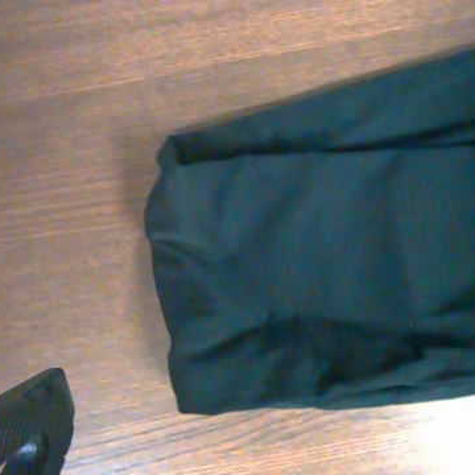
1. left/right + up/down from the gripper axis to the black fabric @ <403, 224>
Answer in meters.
0.081m right and 0.046m down.
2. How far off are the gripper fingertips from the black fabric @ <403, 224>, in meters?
0.214m.
